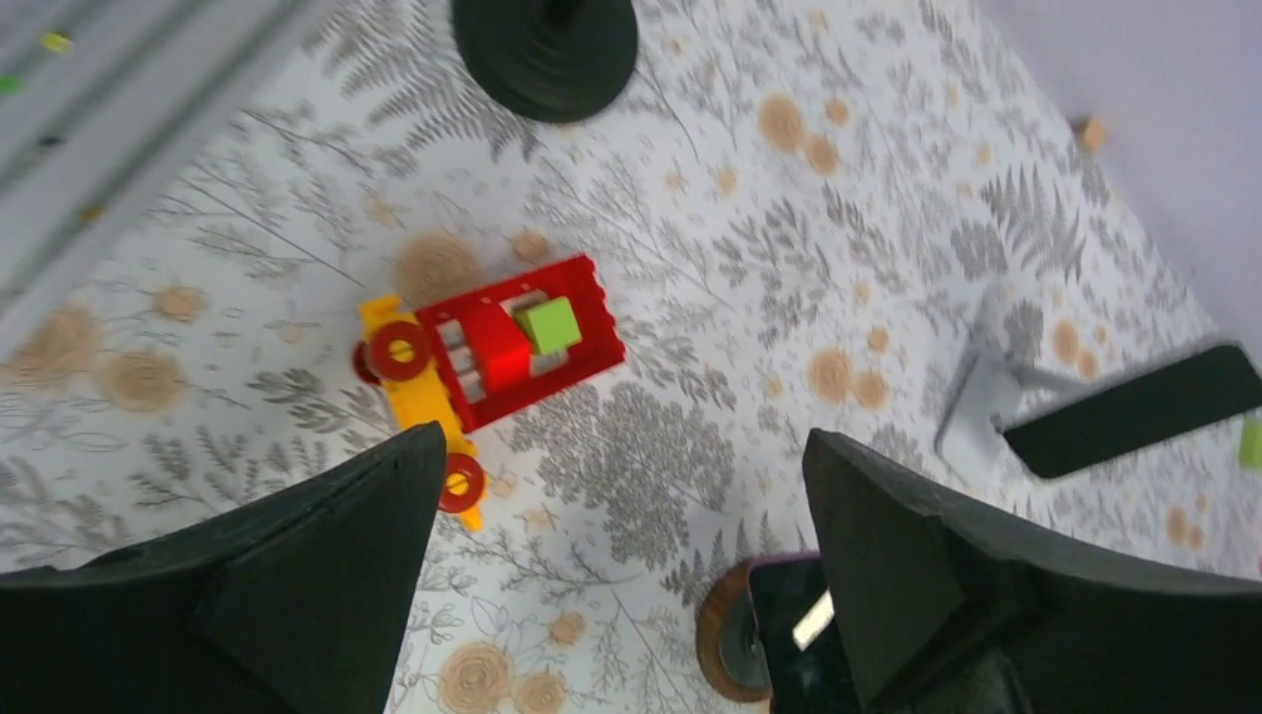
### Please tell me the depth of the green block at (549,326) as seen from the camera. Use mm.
I'd estimate 339 mm.

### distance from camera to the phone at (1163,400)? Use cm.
41.9 cm from the camera.

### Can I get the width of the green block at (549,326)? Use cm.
Just about 2.7 cm.

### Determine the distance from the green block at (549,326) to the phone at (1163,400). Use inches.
approx 15.9 in

